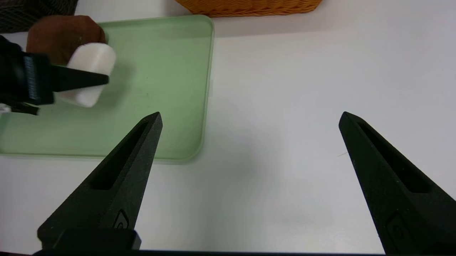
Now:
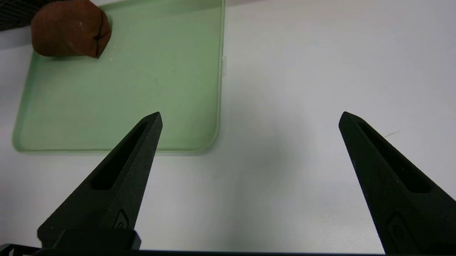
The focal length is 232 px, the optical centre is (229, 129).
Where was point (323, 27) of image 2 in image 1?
[295, 62]
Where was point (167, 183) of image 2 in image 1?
[153, 189]
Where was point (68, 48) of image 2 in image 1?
[63, 58]
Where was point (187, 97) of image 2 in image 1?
[176, 112]
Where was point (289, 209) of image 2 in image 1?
[262, 214]
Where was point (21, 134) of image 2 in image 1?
[2, 137]
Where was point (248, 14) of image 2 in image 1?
[234, 44]
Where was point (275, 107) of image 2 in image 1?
[253, 125]
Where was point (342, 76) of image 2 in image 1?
[309, 103]
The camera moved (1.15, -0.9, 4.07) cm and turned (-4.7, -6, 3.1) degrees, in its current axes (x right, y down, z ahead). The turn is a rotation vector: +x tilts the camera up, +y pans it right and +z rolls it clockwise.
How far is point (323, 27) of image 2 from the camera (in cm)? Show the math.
Same point in image 1: (295, 62)
Lens distortion: small
Without the rotation = (295, 62) rotated by (4.7, 6, -3.1) degrees = (320, 34)
Disparity in y = 34 - 27 = 7 px, too small to triangulate
Estimated depth ≈ 30.2 cm
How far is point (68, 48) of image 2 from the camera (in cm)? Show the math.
Same point in image 1: (63, 58)
Lens distortion: small
Without the rotation = (63, 58) rotated by (4.7, 6, -3.1) degrees = (90, 50)
Disparity in x = 90 - 68 = 22 px
Pixels from centre = 90 - 229 = -139 px
Depth = (focal length * move right - pixels from centre * move ahead) / disparity = (232 * 1.15 - (-139) * 4.07) / 22 = (266.8 - (-565.73)) / 22 = 832.53 / 22 = 37.8 cm
